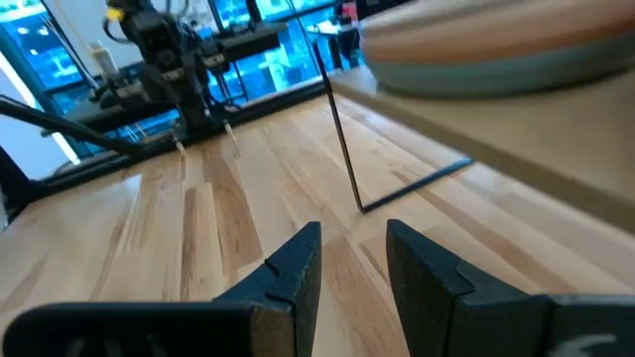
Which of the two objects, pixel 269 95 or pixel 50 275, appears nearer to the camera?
pixel 50 275

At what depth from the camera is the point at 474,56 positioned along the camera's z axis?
0.154 meters

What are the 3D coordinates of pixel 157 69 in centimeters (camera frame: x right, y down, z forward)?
(-25.1, -16.7, 48.6)

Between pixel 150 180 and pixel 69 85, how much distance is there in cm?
312.7

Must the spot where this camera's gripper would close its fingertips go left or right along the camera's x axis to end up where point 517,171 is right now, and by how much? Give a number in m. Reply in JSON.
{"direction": "right", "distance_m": 0.065}

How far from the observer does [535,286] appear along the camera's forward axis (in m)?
0.232

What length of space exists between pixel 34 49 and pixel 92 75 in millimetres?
452

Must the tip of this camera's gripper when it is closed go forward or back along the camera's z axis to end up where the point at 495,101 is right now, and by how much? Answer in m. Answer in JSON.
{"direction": "forward", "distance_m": 0.056}

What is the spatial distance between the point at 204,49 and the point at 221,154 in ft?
0.607

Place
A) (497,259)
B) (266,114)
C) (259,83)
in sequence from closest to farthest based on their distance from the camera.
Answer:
(497,259) < (266,114) < (259,83)

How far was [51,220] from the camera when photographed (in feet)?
1.766

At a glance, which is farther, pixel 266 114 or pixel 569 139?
pixel 266 114

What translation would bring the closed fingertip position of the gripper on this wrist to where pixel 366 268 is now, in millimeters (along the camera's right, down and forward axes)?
(28, 60, 176)

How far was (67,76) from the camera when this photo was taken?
283.0cm

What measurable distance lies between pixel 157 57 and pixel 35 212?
0.380 m

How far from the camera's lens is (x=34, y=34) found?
263.6cm

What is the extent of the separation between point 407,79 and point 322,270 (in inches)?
7.25

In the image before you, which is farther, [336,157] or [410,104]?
[336,157]

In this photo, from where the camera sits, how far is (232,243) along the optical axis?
1.198ft

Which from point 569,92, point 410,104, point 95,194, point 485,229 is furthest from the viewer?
point 95,194

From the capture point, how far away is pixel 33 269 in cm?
42.3

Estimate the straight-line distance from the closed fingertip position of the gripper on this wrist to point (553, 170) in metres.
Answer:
0.072

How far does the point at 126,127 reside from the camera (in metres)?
0.971

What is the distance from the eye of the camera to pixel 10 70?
261.5cm

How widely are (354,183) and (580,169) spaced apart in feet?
0.771

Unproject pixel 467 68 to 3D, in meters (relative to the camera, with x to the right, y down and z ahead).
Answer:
(0.072, -0.055, 0.160)

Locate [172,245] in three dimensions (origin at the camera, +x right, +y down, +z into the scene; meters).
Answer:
(-0.183, 0.080, 0.391)
